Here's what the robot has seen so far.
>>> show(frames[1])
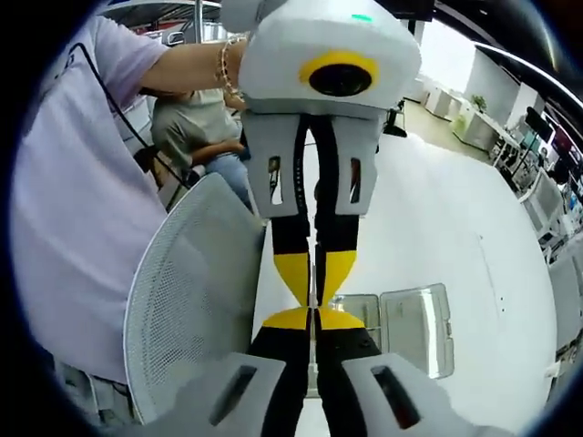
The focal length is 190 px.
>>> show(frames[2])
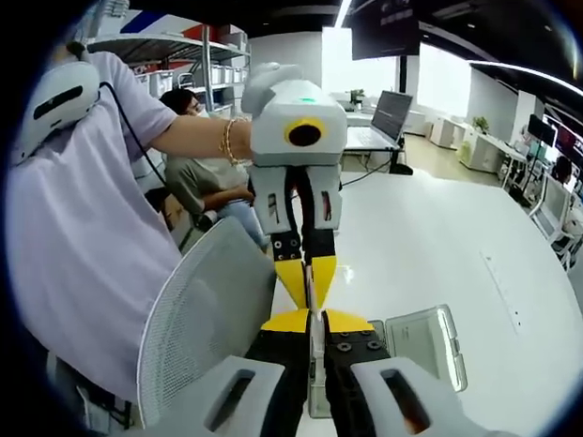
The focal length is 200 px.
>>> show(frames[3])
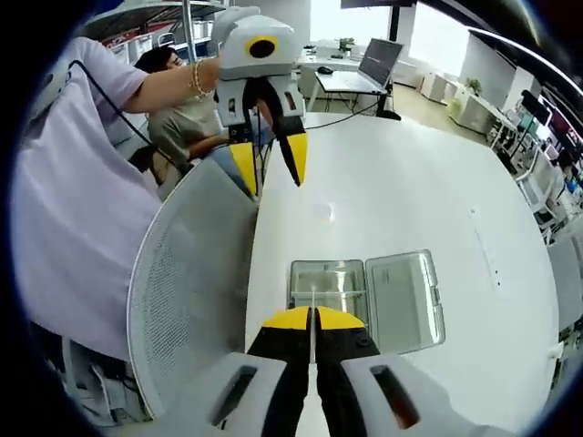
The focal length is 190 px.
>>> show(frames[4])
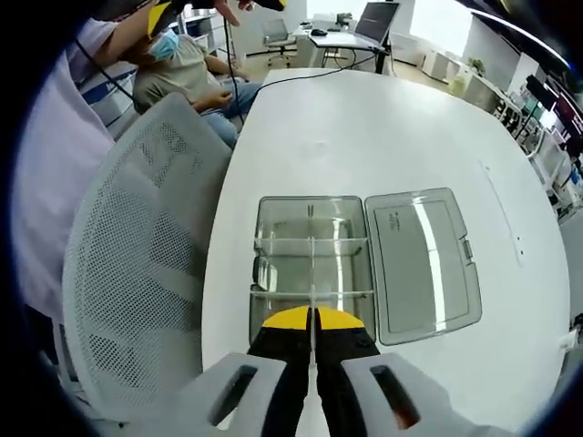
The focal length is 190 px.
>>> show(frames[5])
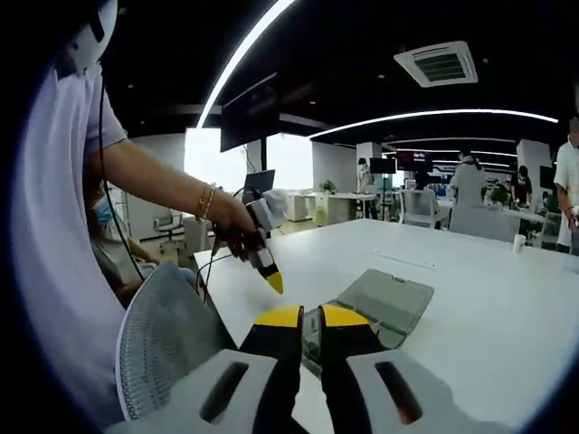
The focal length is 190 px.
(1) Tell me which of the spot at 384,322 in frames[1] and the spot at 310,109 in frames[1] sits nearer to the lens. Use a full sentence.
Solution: Comparing the spot at 384,322 in frames[1] with the spot at 310,109 in frames[1], the nearer to the camera is the spot at 310,109 in frames[1].
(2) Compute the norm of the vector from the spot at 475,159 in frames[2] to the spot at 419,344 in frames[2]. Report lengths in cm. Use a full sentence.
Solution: Measured in 3D, the distance from the spot at 475,159 in frames[2] to the spot at 419,344 in frames[2] is 413.2 centimeters.
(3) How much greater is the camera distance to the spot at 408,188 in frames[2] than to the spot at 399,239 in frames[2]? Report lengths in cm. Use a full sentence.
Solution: From the viewpoint, the spot at 408,188 in frames[2] is farther than the spot at 399,239 in frames[2] by approximately 19.7 centimeters.
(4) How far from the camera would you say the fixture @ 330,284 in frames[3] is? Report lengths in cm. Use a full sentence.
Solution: The distance from the camera to the fixture @ 330,284 in frames[3] is 29.3 centimeters.
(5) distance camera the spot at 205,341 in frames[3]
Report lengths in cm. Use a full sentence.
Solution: The spot at 205,341 in frames[3] lies at roughly 23.3 centimeters from the camera.
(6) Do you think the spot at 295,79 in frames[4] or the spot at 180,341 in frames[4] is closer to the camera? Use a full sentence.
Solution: Comparing the spot at 295,79 in frames[4] and the spot at 180,341 in frames[4], the smaller distance from the camera belongs to the spot at 180,341 in frames[4].
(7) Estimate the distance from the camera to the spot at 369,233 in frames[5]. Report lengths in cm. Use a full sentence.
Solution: Measured from the camera, the spot at 369,233 in frames[5] is 99.7 centimeters away.
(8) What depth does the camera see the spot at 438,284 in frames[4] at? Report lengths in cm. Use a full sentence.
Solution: By my estimate, the spot at 438,284 in frames[4] is 15.6 centimeters from the camera.
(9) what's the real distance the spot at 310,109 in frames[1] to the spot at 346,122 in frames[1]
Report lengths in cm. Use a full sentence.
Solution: The straight-line distance between the spot at 310,109 in frames[1] and the spot at 346,122 in frames[1] is 2.5 centimeters.
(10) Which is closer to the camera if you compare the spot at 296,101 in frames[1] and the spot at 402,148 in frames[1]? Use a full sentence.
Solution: Of the spot at 296,101 in frames[1] and the spot at 402,148 in frames[1], the one in front from the camera's view is the spot at 296,101 in frames[1].
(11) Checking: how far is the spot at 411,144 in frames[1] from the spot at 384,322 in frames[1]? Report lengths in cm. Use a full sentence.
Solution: A string stretched from the spot at 411,144 in frames[1] to the spot at 384,322 in frames[1] would measure 69.7 centimeters.
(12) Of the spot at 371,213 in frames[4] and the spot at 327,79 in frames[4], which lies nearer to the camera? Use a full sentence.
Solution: For the spot at 371,213 in frames[4] versus the spot at 327,79 in frames[4], closer to the camera is the spot at 371,213 in frames[4].
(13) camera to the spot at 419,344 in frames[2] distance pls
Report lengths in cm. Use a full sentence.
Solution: In camera coordinates, the spot at 419,344 in frames[2] has a depth of 21.4 centimeters.
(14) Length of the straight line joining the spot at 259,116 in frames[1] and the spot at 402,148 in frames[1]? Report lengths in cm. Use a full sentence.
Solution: A straight line from the spot at 259,116 in frames[1] to the spot at 402,148 in frames[1] would be 69.3 centimeters long.
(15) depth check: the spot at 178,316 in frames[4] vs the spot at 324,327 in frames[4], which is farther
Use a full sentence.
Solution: Seen from the camera, of the spot at 178,316 in frames[4] and the spot at 324,327 in frames[4] the further one is the spot at 178,316 in frames[4].
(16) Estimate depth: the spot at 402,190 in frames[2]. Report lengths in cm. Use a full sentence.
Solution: The distance between the lens and the spot at 402,190 in frames[2] is 65.2 centimeters.
